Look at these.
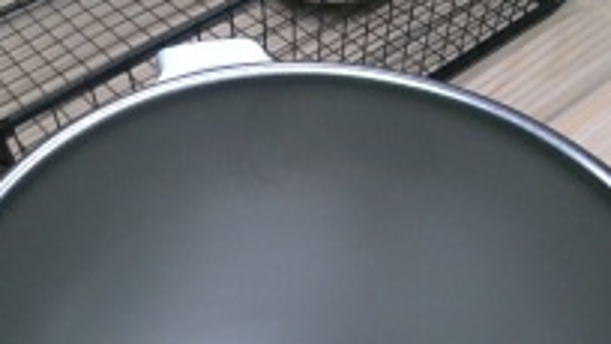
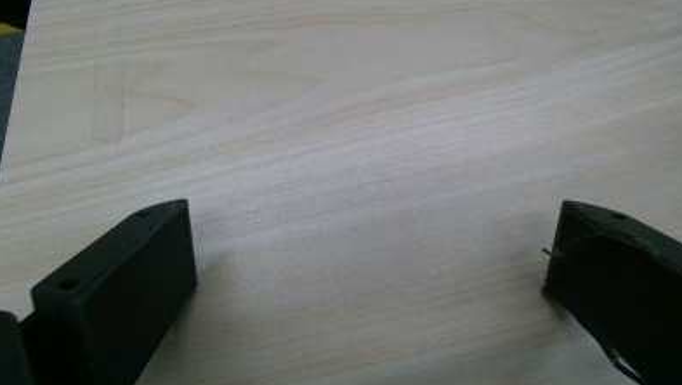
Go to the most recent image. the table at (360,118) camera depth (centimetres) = 12
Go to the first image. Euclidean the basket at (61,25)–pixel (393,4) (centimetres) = 19
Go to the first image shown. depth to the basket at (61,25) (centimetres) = 37
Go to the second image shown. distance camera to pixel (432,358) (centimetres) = 9
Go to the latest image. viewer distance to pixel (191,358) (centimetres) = 9
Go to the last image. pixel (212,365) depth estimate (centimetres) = 9
